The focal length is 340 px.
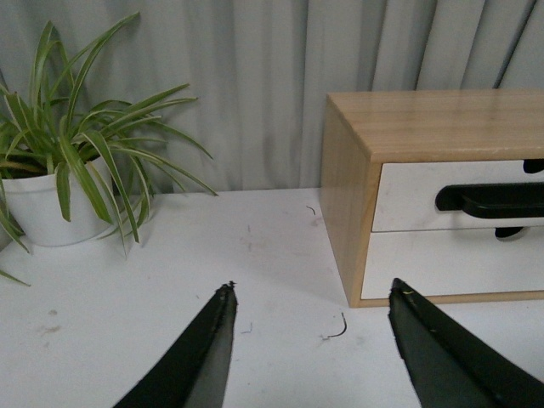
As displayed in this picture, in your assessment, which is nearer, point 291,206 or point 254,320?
point 254,320

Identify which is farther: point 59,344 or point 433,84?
point 433,84

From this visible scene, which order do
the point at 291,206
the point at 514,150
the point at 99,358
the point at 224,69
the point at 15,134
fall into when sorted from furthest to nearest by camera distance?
the point at 291,206 > the point at 224,69 > the point at 15,134 > the point at 99,358 > the point at 514,150

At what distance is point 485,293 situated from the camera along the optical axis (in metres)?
0.412

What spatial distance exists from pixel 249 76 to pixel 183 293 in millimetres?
356

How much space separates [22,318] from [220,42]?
473 millimetres

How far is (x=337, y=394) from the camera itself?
32.9 cm

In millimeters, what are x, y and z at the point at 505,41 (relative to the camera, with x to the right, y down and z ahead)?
(364, -261, 525)

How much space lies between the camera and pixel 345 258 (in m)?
0.433

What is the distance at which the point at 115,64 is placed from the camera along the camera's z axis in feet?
1.763

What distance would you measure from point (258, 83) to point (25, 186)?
0.377 m

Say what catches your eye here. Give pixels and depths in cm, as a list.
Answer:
- drawer [408,195]: 33.3 cm
- potted plant [42,208]: 48.8 cm

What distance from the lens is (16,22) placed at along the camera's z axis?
0.485 metres

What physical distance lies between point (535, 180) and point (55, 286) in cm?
58.8

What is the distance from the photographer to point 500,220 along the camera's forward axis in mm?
337

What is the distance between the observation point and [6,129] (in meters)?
0.465

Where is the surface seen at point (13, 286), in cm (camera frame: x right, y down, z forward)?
(-35.6, 10.8, 46.2)

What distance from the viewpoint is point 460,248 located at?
1.220 ft
